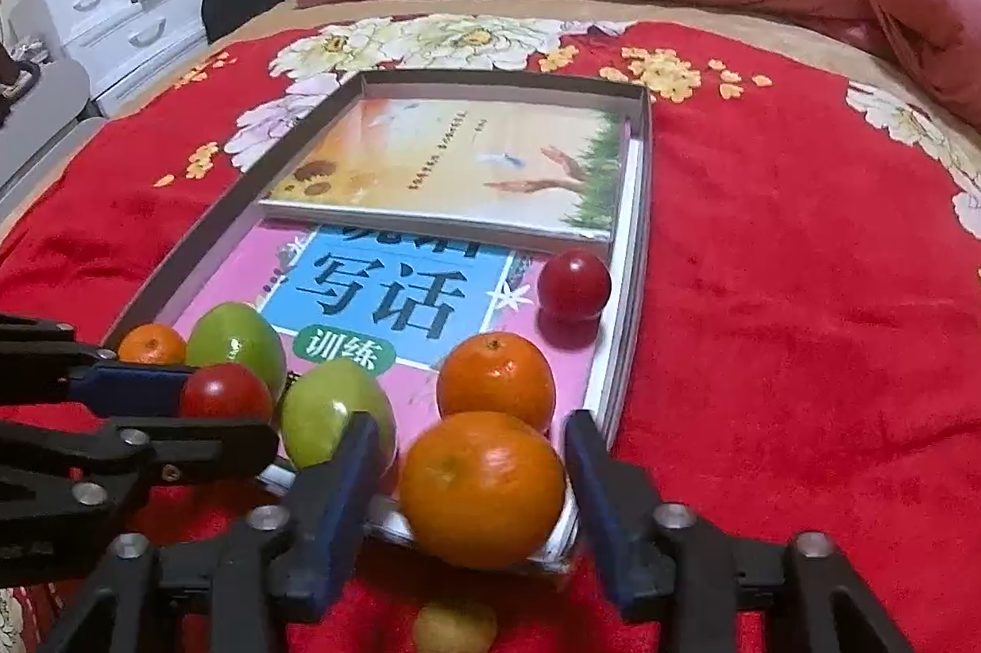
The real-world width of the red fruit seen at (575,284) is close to 0.03 metres.
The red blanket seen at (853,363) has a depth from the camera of 0.16 metres.
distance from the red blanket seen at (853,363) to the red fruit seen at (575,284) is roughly 0.13 metres
